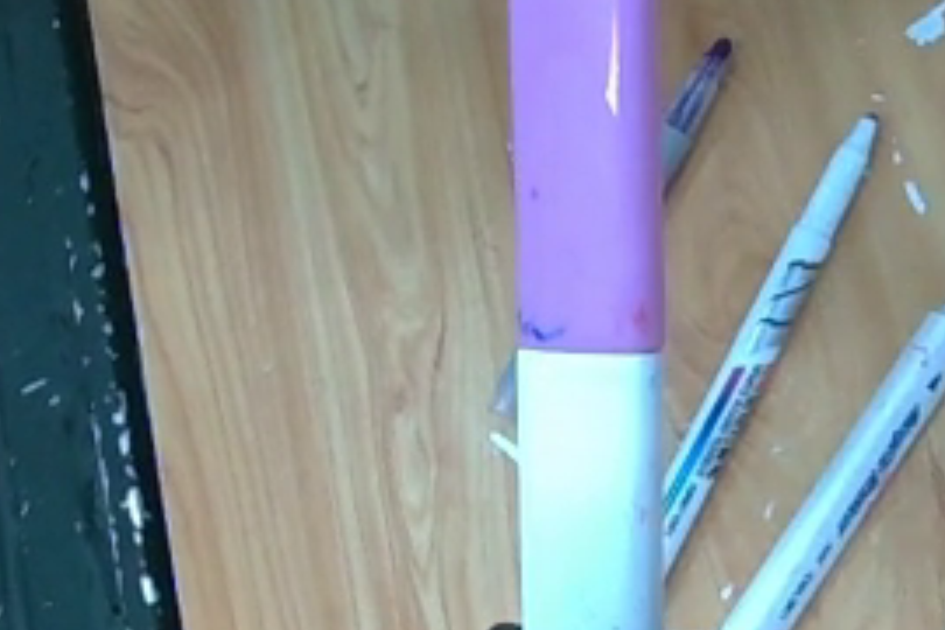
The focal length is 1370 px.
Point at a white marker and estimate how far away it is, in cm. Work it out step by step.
Position in the image: (593, 502)
Endpoints: (522, 620), (662, 618)
Apparent size = √((662 − 522)² + (620 − 618)²) = 140 px
Actual size ≈ 1.2 cm
Distance = focal length × actual size ÷ apparent size = 1370 × 1.2 ÷ 140 = 11.7 cm
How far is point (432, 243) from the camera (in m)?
0.351
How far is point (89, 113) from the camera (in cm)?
39.4
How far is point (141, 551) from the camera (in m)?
0.367
